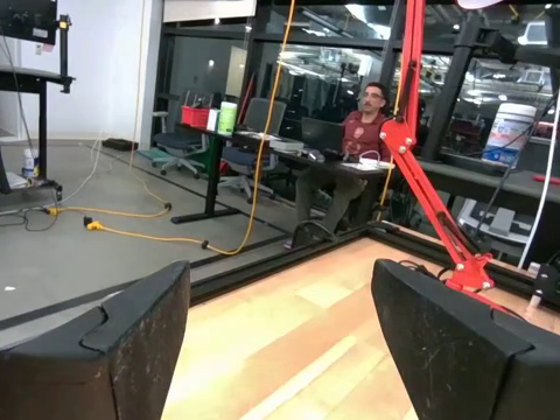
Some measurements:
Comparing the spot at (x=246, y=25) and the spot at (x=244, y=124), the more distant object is the spot at (x=246, y=25).
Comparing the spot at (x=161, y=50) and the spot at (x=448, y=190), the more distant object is the spot at (x=161, y=50).
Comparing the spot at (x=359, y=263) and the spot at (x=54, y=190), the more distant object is the spot at (x=54, y=190).
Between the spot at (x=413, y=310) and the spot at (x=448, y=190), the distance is 1.06 meters.
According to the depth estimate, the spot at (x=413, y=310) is 0.09 meters from the camera.
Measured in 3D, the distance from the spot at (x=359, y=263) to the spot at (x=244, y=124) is 2.79 meters.
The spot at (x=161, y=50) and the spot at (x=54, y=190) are 2.61 meters apart.
